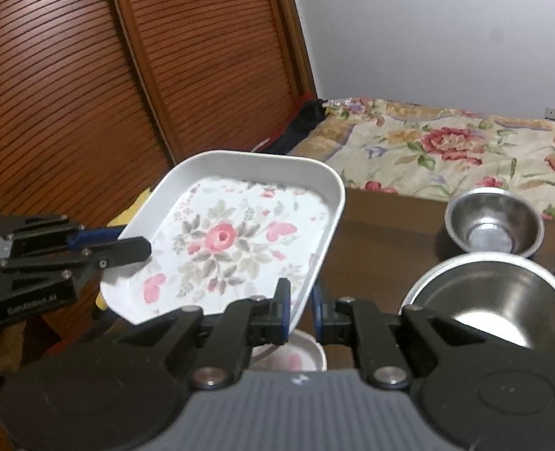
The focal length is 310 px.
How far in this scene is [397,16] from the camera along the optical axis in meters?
1.512

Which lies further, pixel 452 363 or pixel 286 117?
pixel 286 117

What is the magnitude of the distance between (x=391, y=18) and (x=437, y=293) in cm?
197.9

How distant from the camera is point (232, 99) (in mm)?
1045

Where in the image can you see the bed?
(466, 152)

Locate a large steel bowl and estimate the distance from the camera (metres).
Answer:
[496,306], 0.235 metres

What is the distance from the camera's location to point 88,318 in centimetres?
77.9

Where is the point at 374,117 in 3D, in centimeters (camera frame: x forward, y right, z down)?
(123.5, 41.7, -46.6)

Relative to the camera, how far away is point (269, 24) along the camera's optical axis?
42.74 inches

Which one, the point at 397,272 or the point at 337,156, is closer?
the point at 397,272

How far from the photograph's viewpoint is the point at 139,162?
2.784 ft

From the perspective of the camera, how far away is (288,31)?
114.2 cm

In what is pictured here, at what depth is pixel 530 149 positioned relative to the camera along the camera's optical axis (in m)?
0.808

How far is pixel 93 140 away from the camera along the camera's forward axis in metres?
0.713

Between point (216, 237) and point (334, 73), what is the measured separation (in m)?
2.240

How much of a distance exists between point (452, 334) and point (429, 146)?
43.08 inches

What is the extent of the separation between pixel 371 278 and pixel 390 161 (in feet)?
2.445

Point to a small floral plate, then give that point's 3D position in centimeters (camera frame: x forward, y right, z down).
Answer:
(295, 356), at (27.4, 1.5, 12.4)

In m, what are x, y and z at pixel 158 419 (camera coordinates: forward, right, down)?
(0.043, -0.022, 0.034)

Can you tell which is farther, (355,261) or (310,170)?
(355,261)
